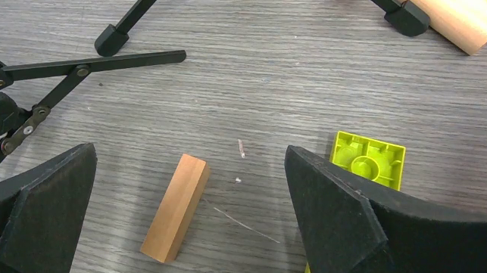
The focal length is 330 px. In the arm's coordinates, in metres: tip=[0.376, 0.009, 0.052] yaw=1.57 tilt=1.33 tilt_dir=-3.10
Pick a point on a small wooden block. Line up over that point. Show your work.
Small wooden block: at (177, 206)
Spot straight below the gripper: (192, 162)
Error right in the picture: about -0.007 m
Error up in the picture: about -0.021 m
Picture right, in the arm's axes = (cos(yaw), sin(yaw)) = (cos(1.57), sin(1.57)) = (0.001, 1.000)
Picture up, in the arm's axes = (-sin(yaw), cos(yaw)) = (-1.000, 0.001)
Move = error right * picture right + error up * picture up = -0.007 * (0.001, 1.000) + (-0.021) * (-1.000, 0.001) = (0.021, -0.007) m
New position = tip + move = (0.376, 0.009) + (0.021, -0.007) = (0.397, 0.002) m
Distance to move = sqrt(0.021^2 + (-0.007)^2) = 0.022 m
Already lined up (within 0.02 m)? 0.022 >= 0.02, so no
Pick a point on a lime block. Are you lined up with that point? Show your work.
Lime block: at (370, 159)
Spot straight below the gripper: (192, 162)
Error right in the picture: about 0.086 m
Error up in the picture: about 0.001 m
Picture right, in the arm's axes = (cos(yaw), sin(yaw)) = (cos(1.57), sin(1.57)) = (0.001, 1.000)
Picture up, in the arm's axes = (-sin(yaw), cos(yaw)) = (-1.000, 0.001)
Move = error right * picture right + error up * picture up = 0.086 * (0.001, 1.000) + 0.001 * (-1.000, 0.001) = (-0.001, 0.086) m
New position = tip + move = (0.376, 0.009) + (-0.001, 0.086) = (0.375, 0.095) m
Distance to move = sqrt((-0.001)^2 + 0.086^2) = 0.086 m
Lined up (within 0.02 m)? 0.086 >= 0.02, so no
